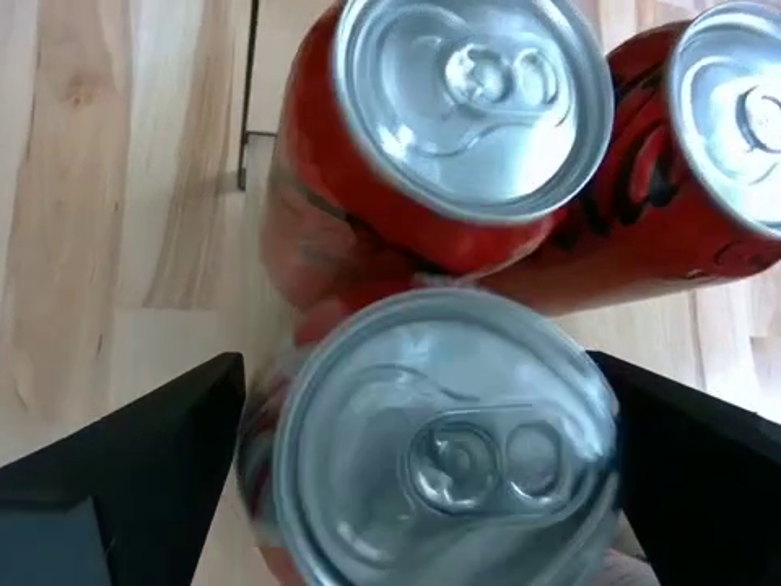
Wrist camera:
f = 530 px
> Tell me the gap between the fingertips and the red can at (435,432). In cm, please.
About 2.6 cm from the red can at (435,432).
